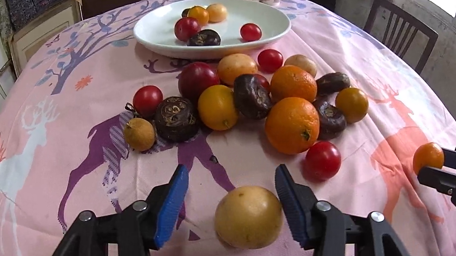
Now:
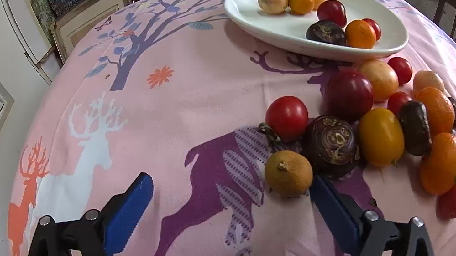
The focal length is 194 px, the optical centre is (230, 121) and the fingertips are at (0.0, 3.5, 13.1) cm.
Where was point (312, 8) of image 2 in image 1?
[207, 21]
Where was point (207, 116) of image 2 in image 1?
[106, 106]
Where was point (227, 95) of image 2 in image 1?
[120, 91]
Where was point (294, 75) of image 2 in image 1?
[167, 73]
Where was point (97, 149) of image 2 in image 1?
[39, 134]
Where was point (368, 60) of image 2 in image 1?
[229, 54]
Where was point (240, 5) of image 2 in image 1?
[147, 25]
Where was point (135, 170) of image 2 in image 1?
[60, 144]
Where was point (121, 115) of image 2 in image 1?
[56, 111]
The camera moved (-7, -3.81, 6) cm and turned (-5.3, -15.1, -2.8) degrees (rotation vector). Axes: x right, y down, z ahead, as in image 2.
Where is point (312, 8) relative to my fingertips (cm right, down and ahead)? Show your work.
Match in image 1: (207, 21)
Lens distortion: too large to triangulate
Depth ≈ 22.0 cm
Right of the camera ≈ 11.5 cm
Down from the camera ≈ -15.9 cm
From the fingertips = (right, down, depth) - fingertips = (11.5, -15.9, 22.0) - (0.0, 3.5, 13.1) = (11.5, -19.4, 8.9) cm
Between the fingers? no
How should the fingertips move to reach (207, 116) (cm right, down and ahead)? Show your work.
Match in image 1: (106, 106)
Lens distortion: too large to triangulate
Depth ≈ 15.7 cm
Right of the camera = (x - centre x) * depth / focal length = (207 - 230) * 15.7 / 194 = -1.9 cm
Down from the camera = (y - centre y) * depth / focal length = (116 - 121) * 15.7 / 194 = -0.4 cm
From the fingertips = (right, down, depth) - fingertips = (-1.9, -0.4, 15.7) - (0.0, 3.5, 13.1) = (-1.9, -3.9, 2.6) cm
Between the fingers? no
